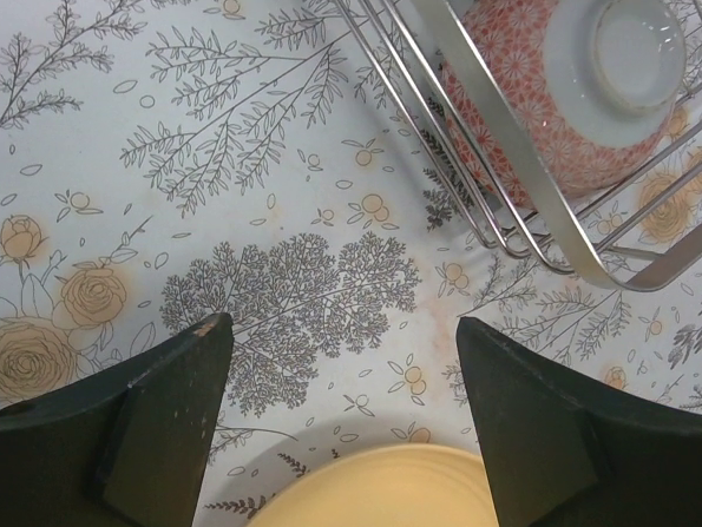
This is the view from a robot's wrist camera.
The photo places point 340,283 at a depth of 0.241 m.
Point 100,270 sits 0.211 m from the camera.
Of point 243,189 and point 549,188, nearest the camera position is point 549,188.
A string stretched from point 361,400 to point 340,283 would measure 0.064 m.
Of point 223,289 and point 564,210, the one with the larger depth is point 223,289.
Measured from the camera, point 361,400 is 0.246 m away.
